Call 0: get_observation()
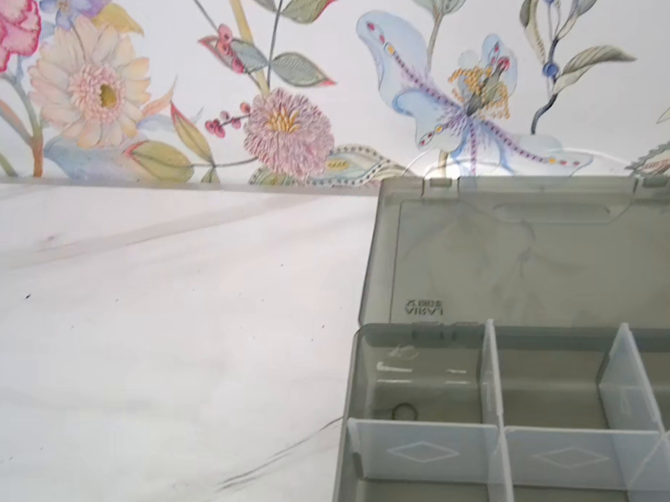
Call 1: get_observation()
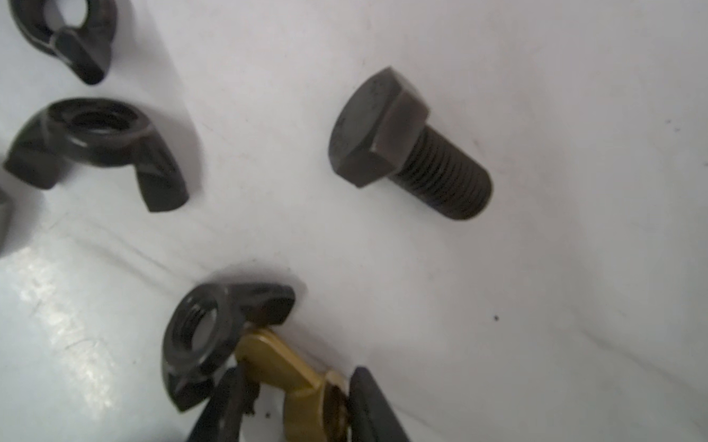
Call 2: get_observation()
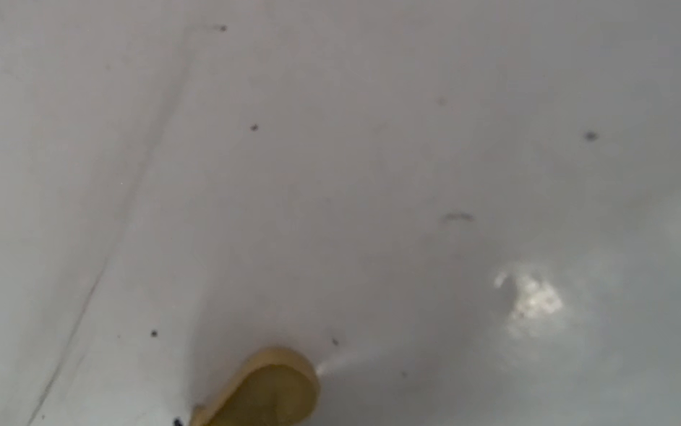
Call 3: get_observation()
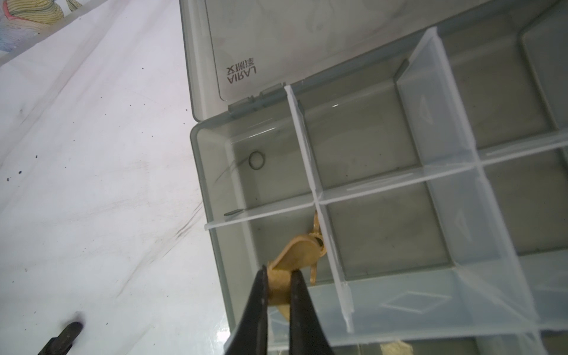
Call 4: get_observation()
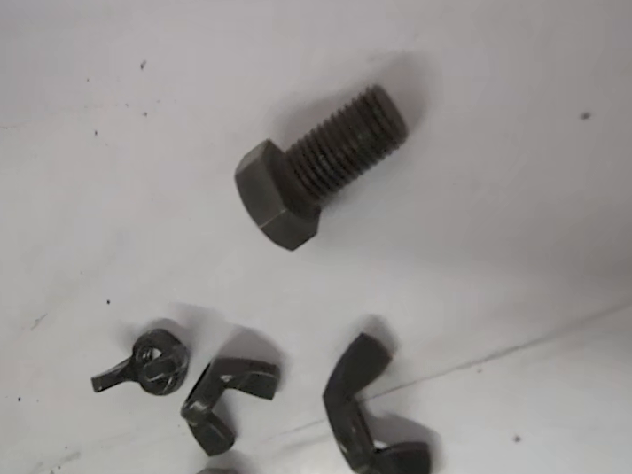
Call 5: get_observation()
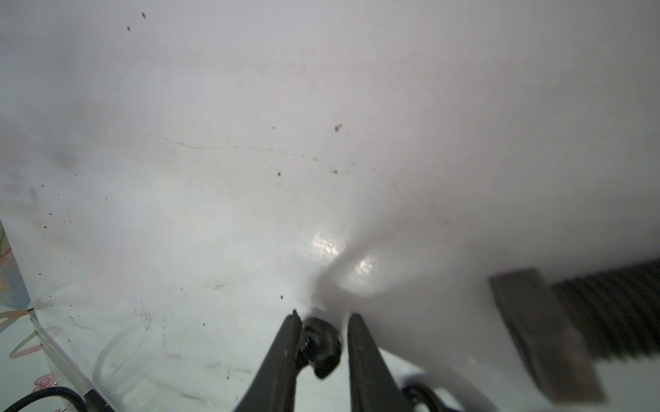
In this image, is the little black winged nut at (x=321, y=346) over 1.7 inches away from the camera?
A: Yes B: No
A
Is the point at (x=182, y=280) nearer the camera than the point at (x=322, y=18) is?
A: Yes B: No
B
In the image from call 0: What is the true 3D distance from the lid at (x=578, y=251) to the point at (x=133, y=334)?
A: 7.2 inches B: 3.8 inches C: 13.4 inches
C
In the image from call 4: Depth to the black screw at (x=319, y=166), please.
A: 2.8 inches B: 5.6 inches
B
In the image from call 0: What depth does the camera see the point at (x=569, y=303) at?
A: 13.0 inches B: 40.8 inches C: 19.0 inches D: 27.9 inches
A
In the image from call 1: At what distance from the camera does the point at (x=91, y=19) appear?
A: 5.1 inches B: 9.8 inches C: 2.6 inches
C
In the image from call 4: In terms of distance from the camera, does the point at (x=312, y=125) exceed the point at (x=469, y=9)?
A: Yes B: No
A
